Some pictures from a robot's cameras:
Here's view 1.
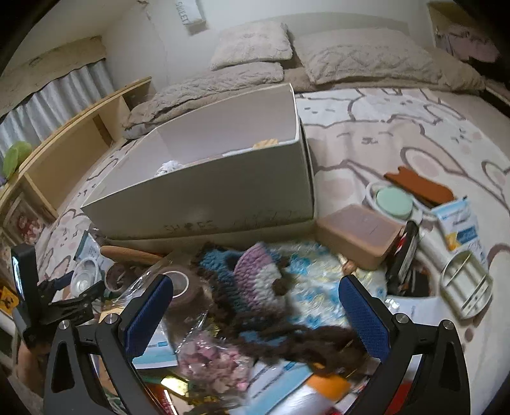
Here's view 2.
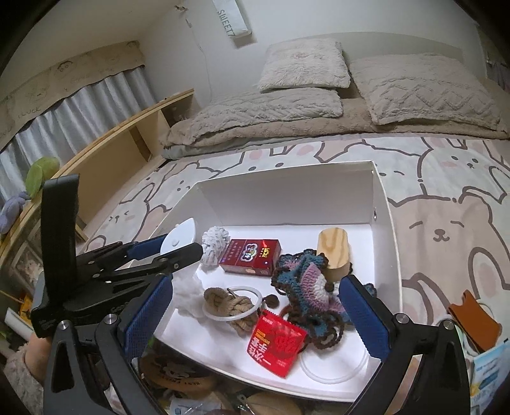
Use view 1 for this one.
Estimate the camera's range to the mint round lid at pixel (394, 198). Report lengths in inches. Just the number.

7.8

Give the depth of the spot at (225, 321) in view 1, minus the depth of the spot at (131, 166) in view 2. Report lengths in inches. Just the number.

-33.4

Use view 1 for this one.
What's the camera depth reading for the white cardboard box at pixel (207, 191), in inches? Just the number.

6.0

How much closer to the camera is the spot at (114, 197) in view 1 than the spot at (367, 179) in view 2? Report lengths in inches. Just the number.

2.6

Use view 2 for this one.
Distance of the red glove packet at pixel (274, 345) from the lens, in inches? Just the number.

7.3

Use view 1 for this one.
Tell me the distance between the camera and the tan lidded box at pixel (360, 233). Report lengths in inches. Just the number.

5.6

